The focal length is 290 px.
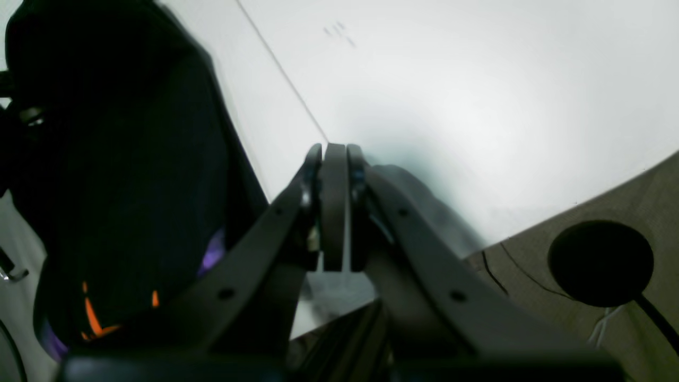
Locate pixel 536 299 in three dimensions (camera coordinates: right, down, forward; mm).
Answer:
(499, 276, 737)

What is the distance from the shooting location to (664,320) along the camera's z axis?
64.8cm

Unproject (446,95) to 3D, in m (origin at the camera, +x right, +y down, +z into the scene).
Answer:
(0.050, -0.045, 0.136)

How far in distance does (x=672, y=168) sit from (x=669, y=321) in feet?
1.152

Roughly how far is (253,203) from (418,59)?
0.126 metres

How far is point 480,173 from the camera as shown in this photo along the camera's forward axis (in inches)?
5.32

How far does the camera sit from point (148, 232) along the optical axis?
0.729 feet

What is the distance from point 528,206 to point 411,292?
3.71 inches

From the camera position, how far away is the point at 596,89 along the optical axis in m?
0.117

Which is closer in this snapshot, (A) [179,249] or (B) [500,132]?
(B) [500,132]

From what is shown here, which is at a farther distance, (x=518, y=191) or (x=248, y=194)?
(x=248, y=194)

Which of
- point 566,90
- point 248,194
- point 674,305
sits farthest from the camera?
point 674,305

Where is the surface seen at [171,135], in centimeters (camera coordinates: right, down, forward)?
(-12.0, -4.0, 20.6)

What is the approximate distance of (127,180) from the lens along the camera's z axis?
23.0 cm

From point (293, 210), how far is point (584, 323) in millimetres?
934

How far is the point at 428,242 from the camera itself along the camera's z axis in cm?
7.2

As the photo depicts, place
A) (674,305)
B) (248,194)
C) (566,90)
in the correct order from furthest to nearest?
(674,305), (248,194), (566,90)

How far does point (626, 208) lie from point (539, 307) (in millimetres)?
307

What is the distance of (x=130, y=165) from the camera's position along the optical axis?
0.747ft

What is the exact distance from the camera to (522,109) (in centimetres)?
12.6

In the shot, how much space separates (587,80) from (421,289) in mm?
121

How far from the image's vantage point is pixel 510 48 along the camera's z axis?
12.5 cm

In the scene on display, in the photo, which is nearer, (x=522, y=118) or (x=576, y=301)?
(x=522, y=118)
